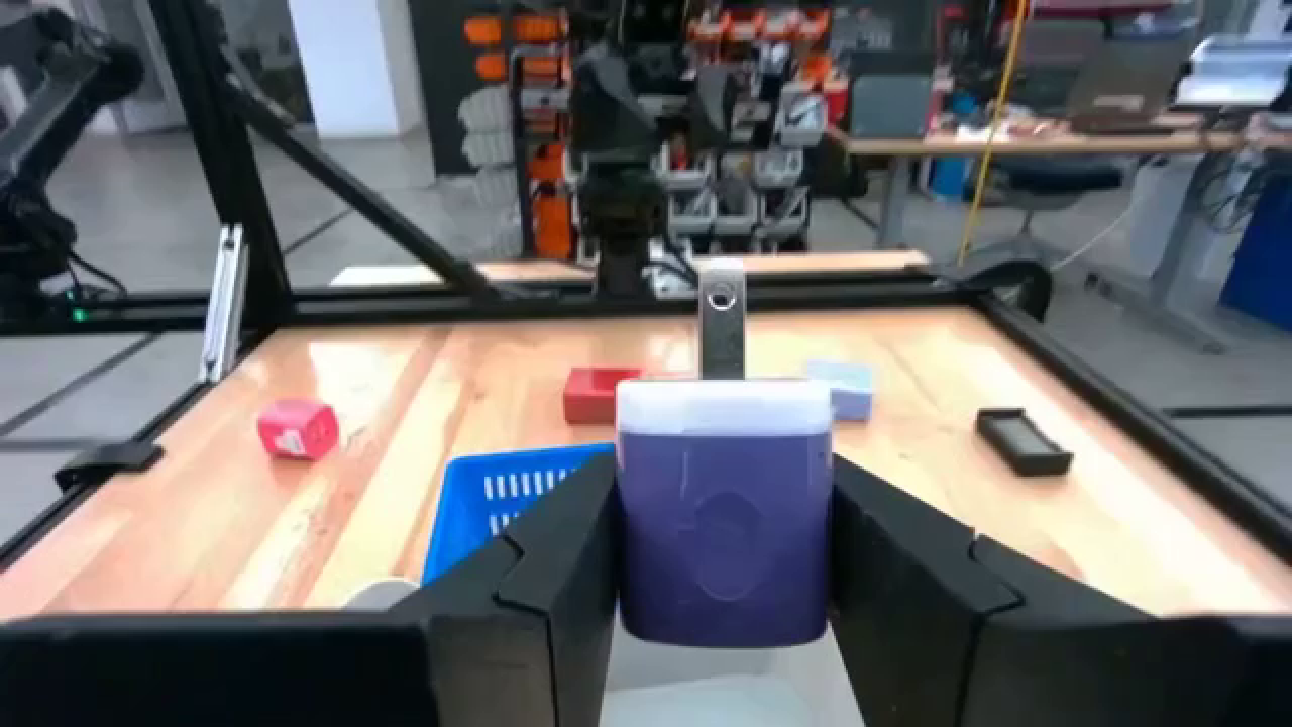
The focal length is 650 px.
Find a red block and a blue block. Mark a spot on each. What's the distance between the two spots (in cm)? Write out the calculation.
Red block: at (297, 427), depth: about 43.8 cm
Blue block: at (850, 380), depth: about 48.3 cm
Difference across the image: about 38.9 cm
Depth difference = 48.3 - 43.8 = 4.5 cm
Total distance = sqrt(difference across the image^2 + depth difference^2) = sqrt(38.9^2 + 4.5^2) = 39.2 cm
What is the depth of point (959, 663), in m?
0.061
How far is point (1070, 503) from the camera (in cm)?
39.3
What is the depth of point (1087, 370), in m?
0.519
